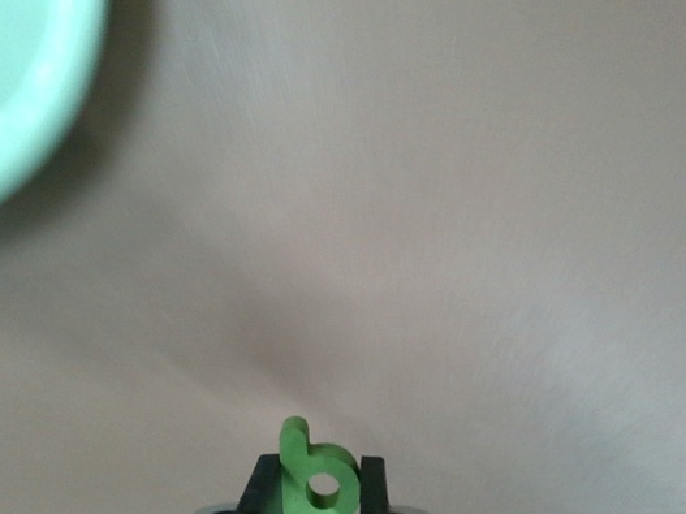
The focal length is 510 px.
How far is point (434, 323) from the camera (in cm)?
20.6
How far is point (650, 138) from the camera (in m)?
0.191
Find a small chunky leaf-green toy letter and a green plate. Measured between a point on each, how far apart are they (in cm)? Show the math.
Small chunky leaf-green toy letter: pixel (305, 461), depth ≈ 15.5 cm
Green plate: pixel (13, 57), depth ≈ 18.2 cm
Difference across the image ≈ 17.6 cm
Depth difference = 18.2 − 15.5 = 2.7 cm
Distance = √(difference across the image² + depth difference²) = √(17.6² + 2.7²) = 17.8 cm
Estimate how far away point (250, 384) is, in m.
0.212
